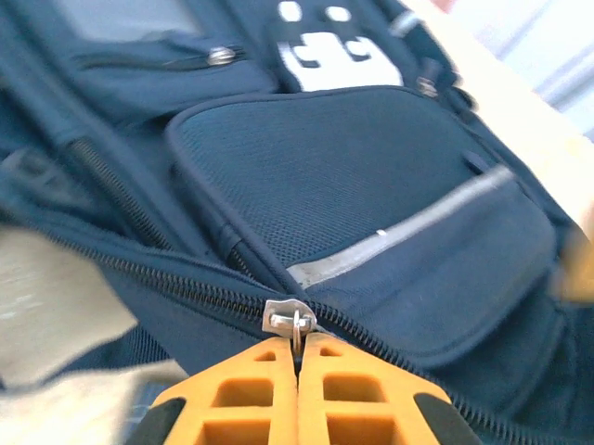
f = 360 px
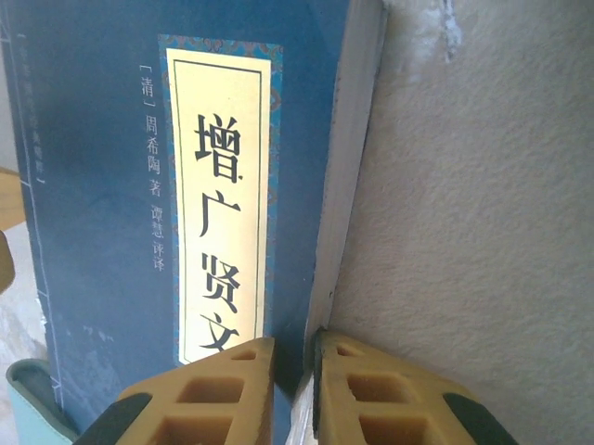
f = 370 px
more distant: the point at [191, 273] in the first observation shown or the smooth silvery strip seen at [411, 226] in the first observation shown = The smooth silvery strip seen at [411, 226] in the first observation shown.
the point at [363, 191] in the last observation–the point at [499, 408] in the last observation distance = 5 centimeters.
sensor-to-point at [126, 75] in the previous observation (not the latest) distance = 19 centimeters.
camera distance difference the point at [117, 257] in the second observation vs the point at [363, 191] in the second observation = 4 centimeters.
